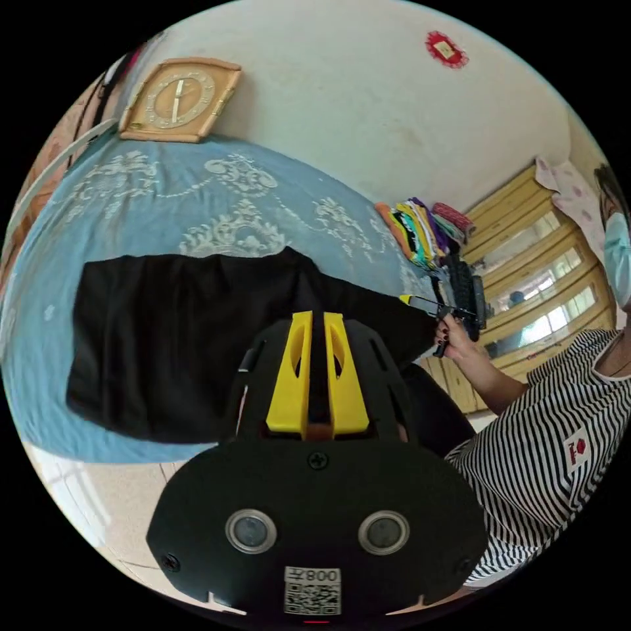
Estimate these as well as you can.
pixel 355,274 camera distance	52.4 cm
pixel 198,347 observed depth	21.3 cm
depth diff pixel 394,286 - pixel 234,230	29.3 cm
